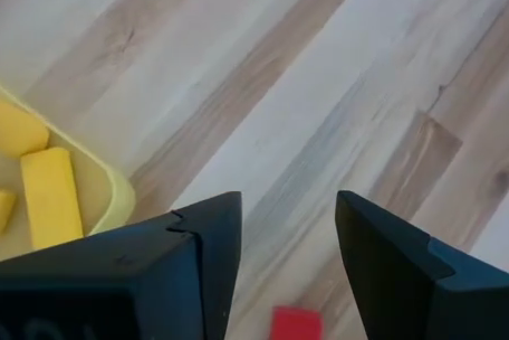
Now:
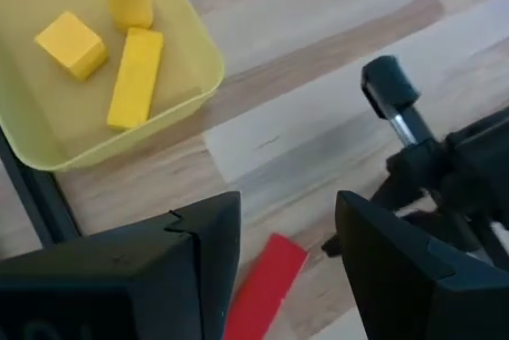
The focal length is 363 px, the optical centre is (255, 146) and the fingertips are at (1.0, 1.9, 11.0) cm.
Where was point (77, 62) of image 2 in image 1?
out of view
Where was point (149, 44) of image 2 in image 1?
[49, 165]
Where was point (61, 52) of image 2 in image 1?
out of view
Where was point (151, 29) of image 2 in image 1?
[48, 147]
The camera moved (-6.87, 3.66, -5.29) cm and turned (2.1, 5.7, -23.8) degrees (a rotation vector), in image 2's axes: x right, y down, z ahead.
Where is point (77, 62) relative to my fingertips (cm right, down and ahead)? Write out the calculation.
Match in image 1: out of view, so can't triangulate
Estimated depth ≈ 23.9 cm
Right of the camera = (x - centre x) * depth / focal length = (77 - 255) * 23.9 / 363 = -11.7 cm
Down from the camera = (y - centre y) * depth / focal length = (62 - 146) * 23.9 / 363 = -5.5 cm
Offset = (right, down, depth) - fingertips = (-11.7, -5.5, 23.9) - (1.0, 1.9, 11.0) = (-12.7, -7.4, 12.9) cm
Between the fingers? no
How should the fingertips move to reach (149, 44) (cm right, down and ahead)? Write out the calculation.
Match in image 1: (49, 165)
Lens distortion: small
Corrected for the turn = (49, 165) rotated by (-2.1, -5.7, 23.8) degrees = (8, 82)
Disparity in x = 8 - 149 = -141 px
Pixels from centre = 8 - 255 = -247 px
Depth = (focal length * move right - pixels from centre * move ahead) / disparity = (363 * (-6.87) - (-247) * (-5.29)) / (-141) = (-2493.81 - 1306.63) / (-141) = -3800.44 / (-141) = 27.0 cm
Right of the camera = (x - centre x) * depth / focal length = (149 - 255) * 27.0 / 363 = -7.9 cm
Down from the camera = (y - centre y) * depth / focal length = (44 - 146) * 27.0 / 363 = -7.6 cm
Offset = (right, down, depth) - fingertips = (-7.9, -7.6, 27.0) - (1.0, 1.9, 11.0) = (-8.9, -9.5, 16.0) cm
Between the fingers? no
